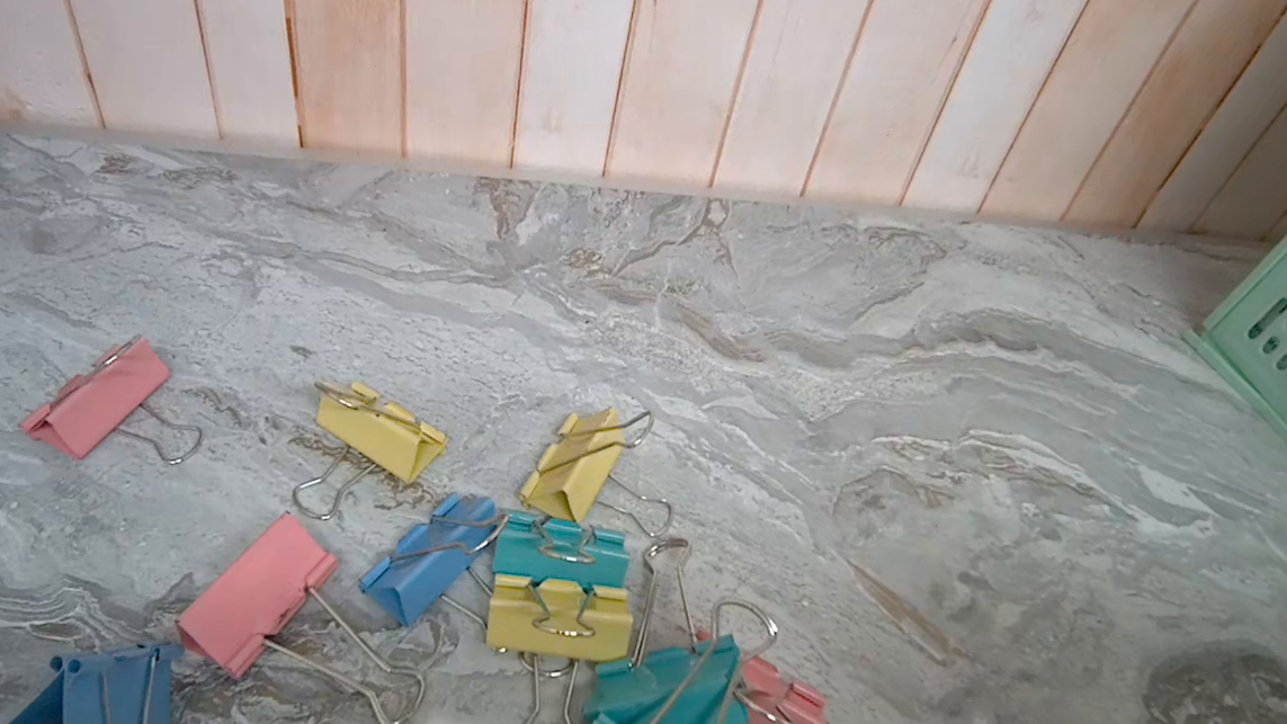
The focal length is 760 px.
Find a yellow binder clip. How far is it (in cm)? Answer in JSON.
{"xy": [560, 492], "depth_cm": 30.4}
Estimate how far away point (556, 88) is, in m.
0.476
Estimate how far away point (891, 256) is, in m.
0.467
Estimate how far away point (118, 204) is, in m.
0.394
